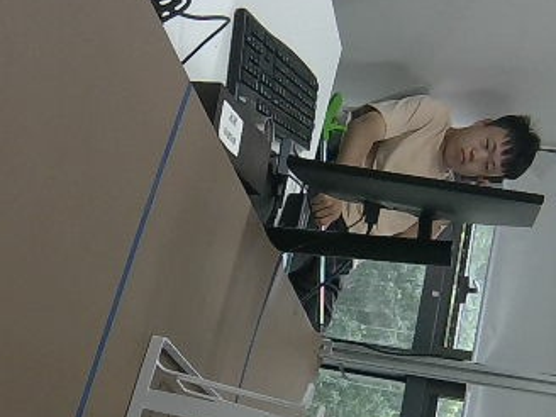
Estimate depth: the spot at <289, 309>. 1.23 metres
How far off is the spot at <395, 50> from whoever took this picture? 2.66 metres
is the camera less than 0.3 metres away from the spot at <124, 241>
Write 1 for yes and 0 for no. 0
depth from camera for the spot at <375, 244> 1.24 metres
